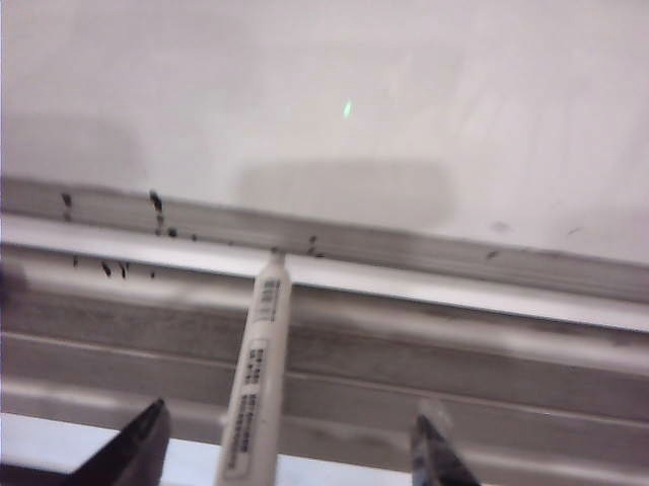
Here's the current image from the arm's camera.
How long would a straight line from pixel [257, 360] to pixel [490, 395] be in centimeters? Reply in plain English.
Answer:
Looks like 8.6 centimetres.
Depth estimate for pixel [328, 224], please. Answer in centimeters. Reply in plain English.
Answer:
It's roughly 18.3 centimetres from the lens.
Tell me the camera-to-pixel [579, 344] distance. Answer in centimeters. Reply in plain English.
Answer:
Maybe 19.1 centimetres.
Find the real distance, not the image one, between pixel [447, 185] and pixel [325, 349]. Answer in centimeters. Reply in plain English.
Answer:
About 7.7 centimetres.
